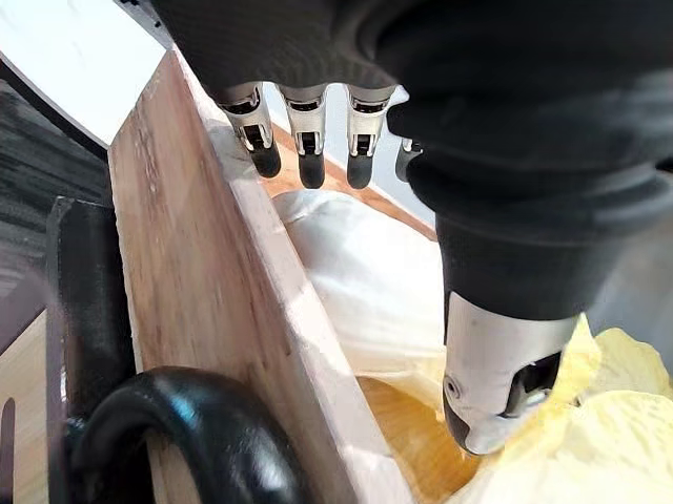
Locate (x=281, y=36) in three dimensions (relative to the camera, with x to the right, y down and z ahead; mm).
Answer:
(-13, -47, 66)

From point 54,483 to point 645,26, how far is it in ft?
0.682

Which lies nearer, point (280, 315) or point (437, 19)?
point (437, 19)

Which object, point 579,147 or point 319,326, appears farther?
point 319,326

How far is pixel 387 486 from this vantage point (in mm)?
75

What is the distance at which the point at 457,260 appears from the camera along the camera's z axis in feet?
0.234

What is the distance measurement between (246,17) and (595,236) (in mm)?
76

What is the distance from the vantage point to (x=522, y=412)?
88 millimetres

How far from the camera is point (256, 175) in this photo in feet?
0.454

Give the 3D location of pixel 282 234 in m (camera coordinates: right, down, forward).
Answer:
(-0.023, -0.010, 0.117)

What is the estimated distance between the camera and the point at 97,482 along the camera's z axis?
4.87 inches

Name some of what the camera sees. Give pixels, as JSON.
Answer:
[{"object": "cabbage", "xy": [369, 284]}]

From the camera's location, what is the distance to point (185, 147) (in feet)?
0.501

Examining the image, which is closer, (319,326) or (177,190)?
(319,326)

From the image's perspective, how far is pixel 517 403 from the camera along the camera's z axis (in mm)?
86

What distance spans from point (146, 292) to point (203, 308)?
0.064m

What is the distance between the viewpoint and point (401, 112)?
0.060 meters

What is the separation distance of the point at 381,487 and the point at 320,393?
2.5 cm
